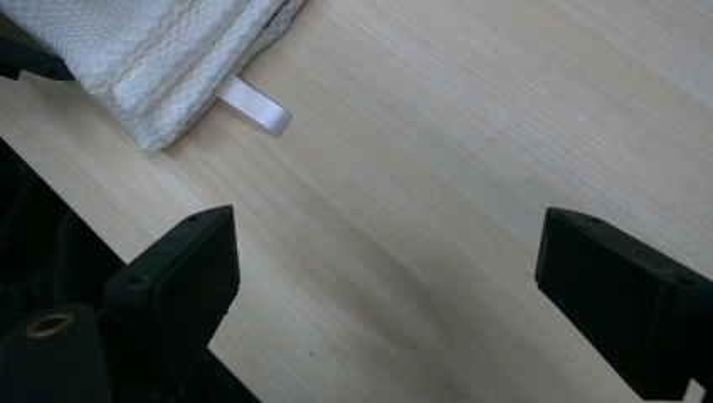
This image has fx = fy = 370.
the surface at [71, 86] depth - 16.2 cm
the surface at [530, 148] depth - 13.5 cm
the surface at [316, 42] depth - 14.9 cm
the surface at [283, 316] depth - 13.9 cm
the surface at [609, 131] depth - 13.2 cm
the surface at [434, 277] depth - 13.4 cm
